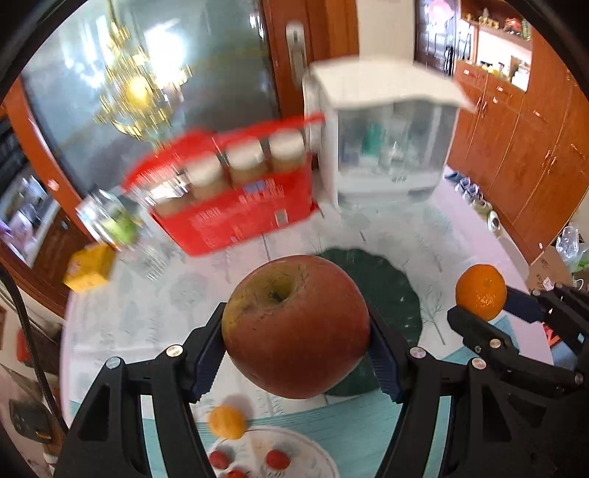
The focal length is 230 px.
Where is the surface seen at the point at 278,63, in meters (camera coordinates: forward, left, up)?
(0.344, 0.029, 0.377)

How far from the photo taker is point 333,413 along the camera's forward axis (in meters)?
0.252

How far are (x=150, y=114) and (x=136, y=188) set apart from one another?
8.95 inches

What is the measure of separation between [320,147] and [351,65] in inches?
6.74

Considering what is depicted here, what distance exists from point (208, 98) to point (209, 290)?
0.398m

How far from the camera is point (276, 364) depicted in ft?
0.252

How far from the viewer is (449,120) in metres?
0.280

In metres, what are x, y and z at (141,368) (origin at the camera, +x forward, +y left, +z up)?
(0.064, 0.059, -0.046)

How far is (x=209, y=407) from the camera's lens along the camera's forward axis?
26.7cm

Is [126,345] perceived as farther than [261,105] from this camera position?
No

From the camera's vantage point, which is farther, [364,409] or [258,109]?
[258,109]

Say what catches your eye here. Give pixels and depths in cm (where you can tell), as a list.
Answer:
- yellow box (88, 268)
- large red apple (294, 325): 7.8 cm
- clear plate (254, 446)
- small orange fruit (227, 422): 21.7 cm
- clear bottle (110, 217)
- dark green plate (398, 290): 32.9 cm

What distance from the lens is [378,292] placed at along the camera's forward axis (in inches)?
13.39

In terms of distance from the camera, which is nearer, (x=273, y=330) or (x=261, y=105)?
(x=273, y=330)

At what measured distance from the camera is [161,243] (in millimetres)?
450

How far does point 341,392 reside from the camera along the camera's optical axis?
251 mm

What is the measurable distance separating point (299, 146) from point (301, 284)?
28.5cm

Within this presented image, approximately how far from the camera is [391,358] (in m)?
0.072
